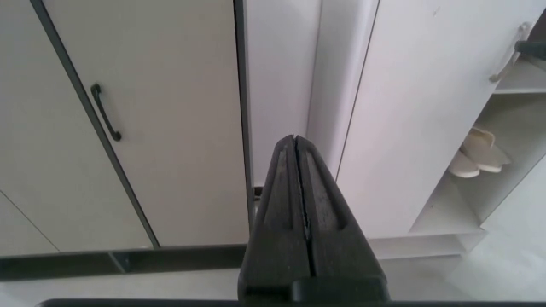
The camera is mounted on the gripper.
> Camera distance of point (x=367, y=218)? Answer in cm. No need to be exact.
Maybe 71 centimetres.
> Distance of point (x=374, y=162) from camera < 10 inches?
no
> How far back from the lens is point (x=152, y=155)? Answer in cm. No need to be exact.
Around 52 centimetres.
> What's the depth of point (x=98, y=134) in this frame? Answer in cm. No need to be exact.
It's roughly 48 centimetres from the lens.
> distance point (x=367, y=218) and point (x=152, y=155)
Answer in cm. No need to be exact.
roughly 53 centimetres
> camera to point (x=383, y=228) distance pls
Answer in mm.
747 millimetres from the camera.
